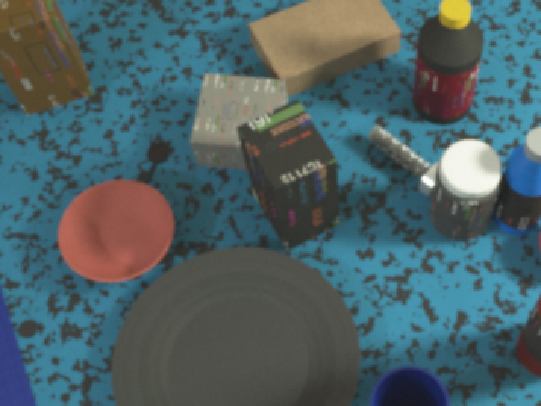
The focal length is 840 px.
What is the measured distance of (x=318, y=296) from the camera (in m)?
0.840

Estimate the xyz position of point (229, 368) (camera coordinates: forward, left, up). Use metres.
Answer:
(0.825, 0.039, -0.163)

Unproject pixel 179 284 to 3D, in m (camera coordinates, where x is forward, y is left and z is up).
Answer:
(0.862, 0.089, -0.082)

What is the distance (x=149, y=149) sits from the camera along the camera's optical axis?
3.133ft

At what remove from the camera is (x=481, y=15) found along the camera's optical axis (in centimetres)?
100.6

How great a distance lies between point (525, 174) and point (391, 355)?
22.0cm

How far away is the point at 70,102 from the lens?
3.268ft

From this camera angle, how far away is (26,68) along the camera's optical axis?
36.70 inches

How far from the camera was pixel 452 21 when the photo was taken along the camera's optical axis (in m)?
0.817

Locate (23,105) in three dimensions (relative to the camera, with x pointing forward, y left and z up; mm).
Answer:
(977, 264, 104)

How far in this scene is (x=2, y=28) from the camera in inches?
34.72

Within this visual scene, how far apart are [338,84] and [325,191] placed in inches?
8.16

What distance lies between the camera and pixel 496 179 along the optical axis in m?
0.779

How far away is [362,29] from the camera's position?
0.966m
